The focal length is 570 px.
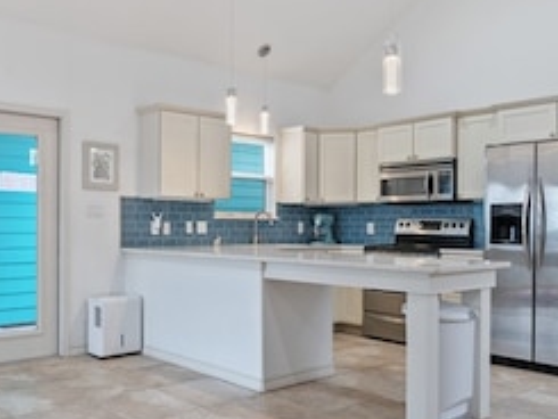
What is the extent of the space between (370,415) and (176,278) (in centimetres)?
182

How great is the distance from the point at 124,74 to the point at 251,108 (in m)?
1.66

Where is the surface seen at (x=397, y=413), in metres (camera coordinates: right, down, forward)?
(0.67, 1.25, 3.64)

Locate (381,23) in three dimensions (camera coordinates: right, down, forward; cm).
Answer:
(101, -202, 675)

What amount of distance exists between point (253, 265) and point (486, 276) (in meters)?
1.38

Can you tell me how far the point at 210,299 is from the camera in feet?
14.0

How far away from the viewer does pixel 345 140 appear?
6782 millimetres

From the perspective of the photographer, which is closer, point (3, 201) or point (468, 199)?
point (3, 201)

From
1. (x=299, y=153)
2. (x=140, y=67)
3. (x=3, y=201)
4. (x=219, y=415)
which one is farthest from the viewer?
(x=299, y=153)

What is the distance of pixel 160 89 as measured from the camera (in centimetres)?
554

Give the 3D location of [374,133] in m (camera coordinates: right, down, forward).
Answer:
(0.95, -0.82, 6.66)

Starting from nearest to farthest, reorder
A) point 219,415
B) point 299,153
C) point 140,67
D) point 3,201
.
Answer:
point 219,415 < point 3,201 < point 140,67 < point 299,153

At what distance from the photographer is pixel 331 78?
7266 mm

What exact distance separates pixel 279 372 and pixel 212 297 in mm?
726

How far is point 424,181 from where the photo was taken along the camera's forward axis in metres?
6.13

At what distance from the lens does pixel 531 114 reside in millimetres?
5542

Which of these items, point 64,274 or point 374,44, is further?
point 374,44

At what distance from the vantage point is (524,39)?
590 centimetres

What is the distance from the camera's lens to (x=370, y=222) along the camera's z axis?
703 centimetres

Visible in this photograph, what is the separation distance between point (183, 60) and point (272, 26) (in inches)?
37.5

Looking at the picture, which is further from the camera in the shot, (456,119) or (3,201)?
(456,119)

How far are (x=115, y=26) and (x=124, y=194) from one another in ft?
4.94

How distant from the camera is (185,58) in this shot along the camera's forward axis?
5.77 m
